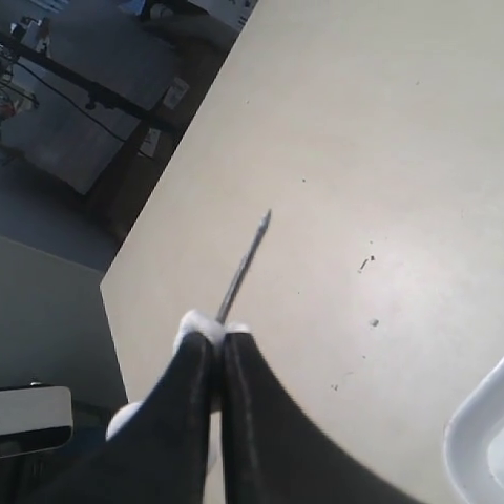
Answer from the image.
Projected onto the approach axis, the distance from the fingertips to the white tray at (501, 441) comes to 9.9 centimeters.
In the photo, the white tray is found to the right of the gripper.
The vertical component of the white tray's offset from the gripper axis, in the wrist image, is 11.3 centimeters down.
